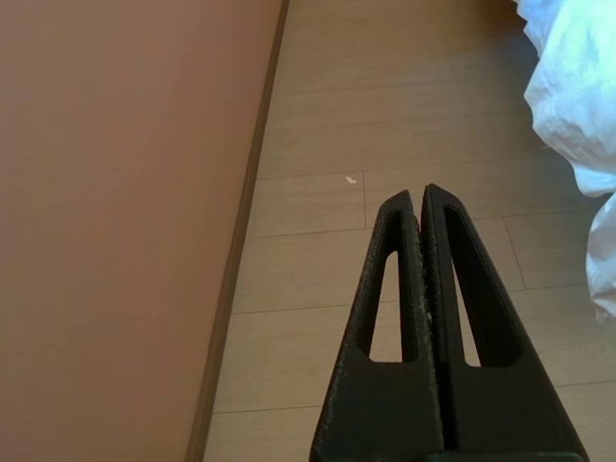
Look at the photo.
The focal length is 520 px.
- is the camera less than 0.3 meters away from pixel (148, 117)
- nope
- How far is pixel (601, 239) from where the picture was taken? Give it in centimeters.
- 61.2 centimeters
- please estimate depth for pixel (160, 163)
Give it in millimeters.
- 787 millimeters
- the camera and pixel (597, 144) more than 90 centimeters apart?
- nope
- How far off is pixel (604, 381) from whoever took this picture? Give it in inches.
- 30.4 inches
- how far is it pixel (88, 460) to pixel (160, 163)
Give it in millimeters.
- 402 millimeters
